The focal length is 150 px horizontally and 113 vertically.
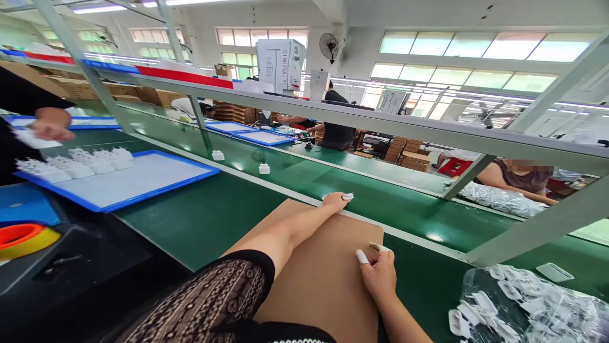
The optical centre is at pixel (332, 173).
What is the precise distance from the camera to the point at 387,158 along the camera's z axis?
325.2 cm

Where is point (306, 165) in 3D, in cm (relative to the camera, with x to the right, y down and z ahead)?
(-16.5, -6.9, 94.0)

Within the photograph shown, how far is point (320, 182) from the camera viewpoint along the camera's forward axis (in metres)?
0.77

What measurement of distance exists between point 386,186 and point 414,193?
5.91 inches

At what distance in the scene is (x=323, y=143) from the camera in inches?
54.34

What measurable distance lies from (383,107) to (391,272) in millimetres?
3216

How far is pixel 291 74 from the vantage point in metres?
1.25

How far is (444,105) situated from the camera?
4080mm

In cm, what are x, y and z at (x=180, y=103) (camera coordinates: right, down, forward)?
(-209.2, -129.9, 204.4)

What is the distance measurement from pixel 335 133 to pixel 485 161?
1018mm

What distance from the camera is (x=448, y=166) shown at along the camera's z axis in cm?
322.3

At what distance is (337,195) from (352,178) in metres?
0.32

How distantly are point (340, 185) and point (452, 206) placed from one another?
0.62m

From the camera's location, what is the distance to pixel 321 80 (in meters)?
0.55

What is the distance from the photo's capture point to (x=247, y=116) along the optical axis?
4417 millimetres

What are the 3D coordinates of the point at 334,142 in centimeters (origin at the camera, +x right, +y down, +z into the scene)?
(1.8, -38.2, 135.0)

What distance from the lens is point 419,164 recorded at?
2.85 m
